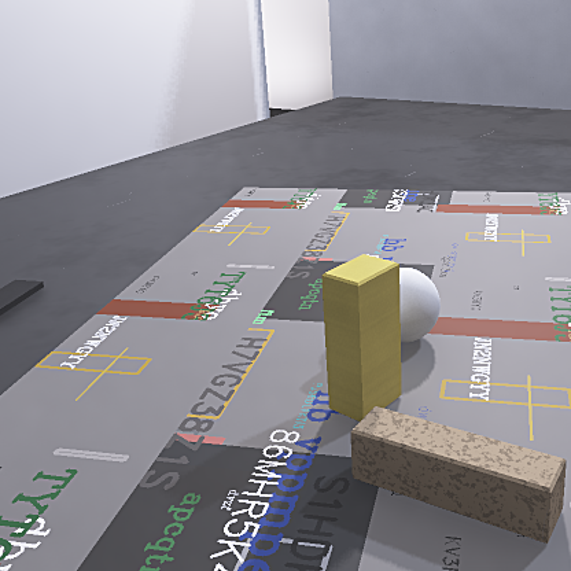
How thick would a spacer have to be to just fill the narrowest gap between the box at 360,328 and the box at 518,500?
1.6 cm
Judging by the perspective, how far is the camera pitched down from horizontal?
23°
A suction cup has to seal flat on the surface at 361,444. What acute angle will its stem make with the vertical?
90°
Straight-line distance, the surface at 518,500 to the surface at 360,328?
7.2 cm
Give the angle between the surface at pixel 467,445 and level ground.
0°
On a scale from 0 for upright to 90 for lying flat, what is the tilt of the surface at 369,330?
0°
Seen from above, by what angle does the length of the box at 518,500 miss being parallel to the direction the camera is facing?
54°
